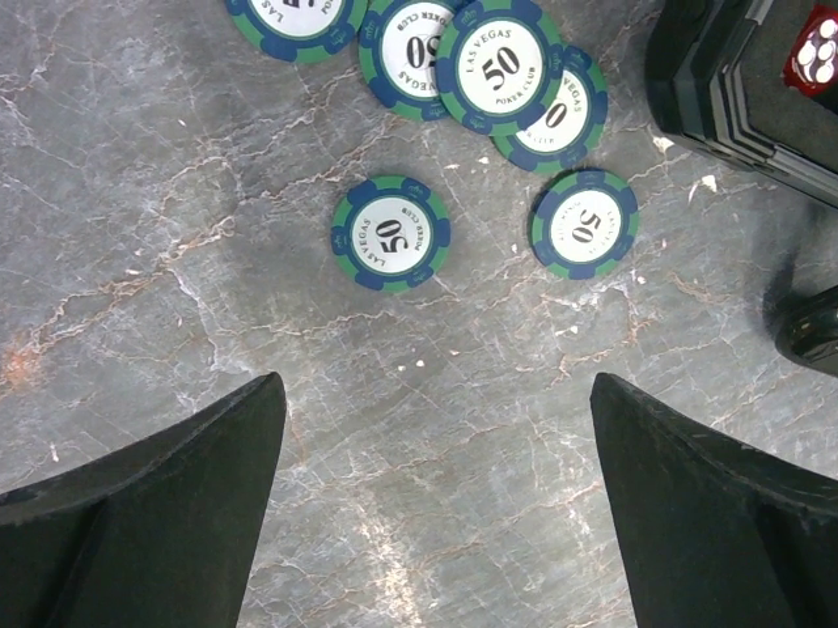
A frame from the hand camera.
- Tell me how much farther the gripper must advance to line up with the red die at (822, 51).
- 6.3 cm.
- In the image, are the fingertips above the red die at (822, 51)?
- No.
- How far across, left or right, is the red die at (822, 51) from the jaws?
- 9.9 cm right.
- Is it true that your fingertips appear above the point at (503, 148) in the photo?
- No.
